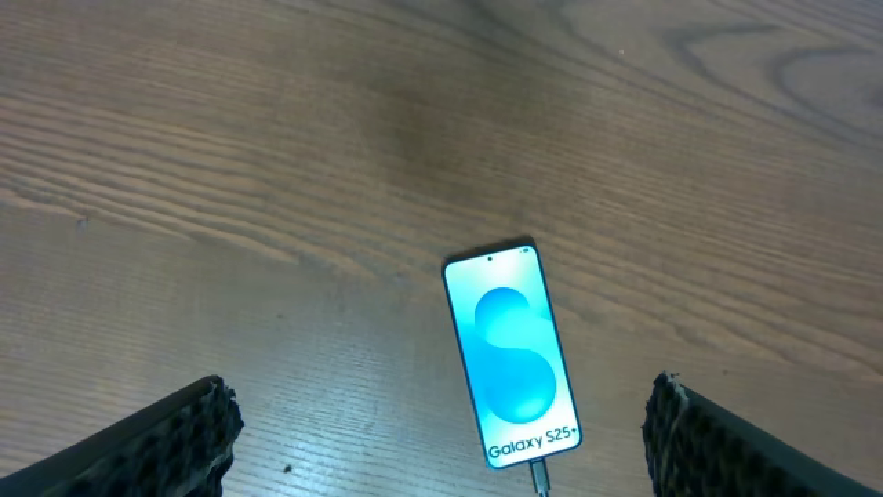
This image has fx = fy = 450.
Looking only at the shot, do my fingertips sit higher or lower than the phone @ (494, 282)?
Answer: Lower.
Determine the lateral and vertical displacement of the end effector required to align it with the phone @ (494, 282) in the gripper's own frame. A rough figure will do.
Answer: 4 cm to the right, 10 cm down.
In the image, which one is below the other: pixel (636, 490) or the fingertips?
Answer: Pixel (636, 490).
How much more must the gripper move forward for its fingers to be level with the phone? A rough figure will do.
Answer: 22 cm.
